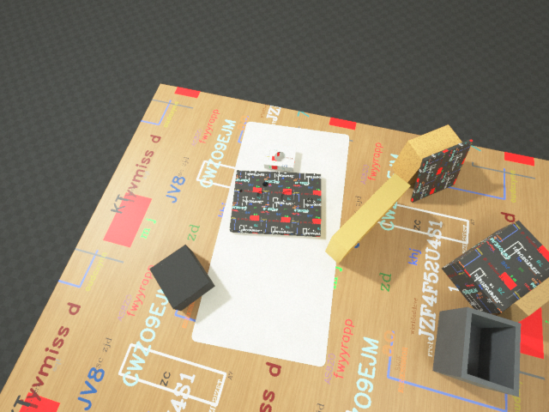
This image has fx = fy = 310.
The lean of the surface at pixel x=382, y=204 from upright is 90 deg.
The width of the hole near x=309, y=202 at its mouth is 0.019 m.
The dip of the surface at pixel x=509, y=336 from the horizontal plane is 90 deg.
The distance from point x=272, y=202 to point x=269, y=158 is 0.099 m.
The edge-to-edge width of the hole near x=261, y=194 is 0.018 m.
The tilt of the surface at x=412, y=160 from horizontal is 90 deg.
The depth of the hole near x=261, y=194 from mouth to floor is 0.005 m.
